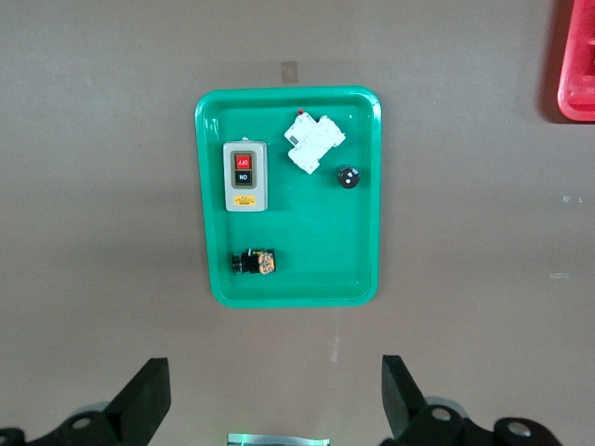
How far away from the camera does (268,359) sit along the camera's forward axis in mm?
633

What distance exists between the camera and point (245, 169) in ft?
1.642

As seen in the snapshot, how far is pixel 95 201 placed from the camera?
1.864ft

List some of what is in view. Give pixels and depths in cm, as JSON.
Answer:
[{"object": "green tray", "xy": [316, 251], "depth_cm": 58.2}]

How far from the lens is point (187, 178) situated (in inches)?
21.92

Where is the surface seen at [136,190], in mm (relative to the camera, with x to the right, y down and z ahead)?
(-258, -57, 563)

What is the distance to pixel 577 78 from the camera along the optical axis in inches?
20.01

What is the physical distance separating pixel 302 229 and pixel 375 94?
9.02 inches

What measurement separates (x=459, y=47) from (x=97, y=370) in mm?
796

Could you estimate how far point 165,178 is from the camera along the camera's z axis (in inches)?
21.95

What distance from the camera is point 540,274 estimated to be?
1.921ft

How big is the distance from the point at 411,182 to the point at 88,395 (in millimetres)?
686

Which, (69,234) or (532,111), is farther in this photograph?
(69,234)

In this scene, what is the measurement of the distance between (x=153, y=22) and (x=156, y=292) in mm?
412

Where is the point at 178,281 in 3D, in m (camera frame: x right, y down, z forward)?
(-0.202, 0.090, 0.600)

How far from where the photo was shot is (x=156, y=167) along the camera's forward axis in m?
0.553

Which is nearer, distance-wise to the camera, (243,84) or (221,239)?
(243,84)
